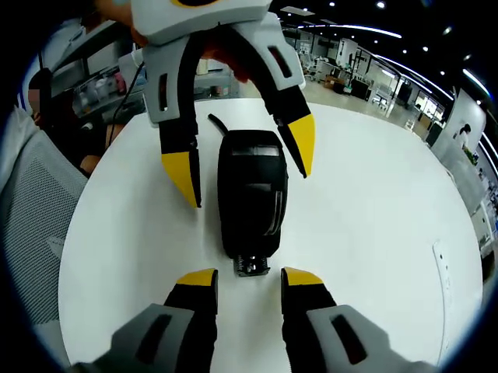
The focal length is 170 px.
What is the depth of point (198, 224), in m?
0.155
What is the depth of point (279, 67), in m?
0.077
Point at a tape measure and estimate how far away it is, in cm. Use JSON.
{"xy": [250, 195], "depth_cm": 9.5}
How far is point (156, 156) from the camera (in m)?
0.217
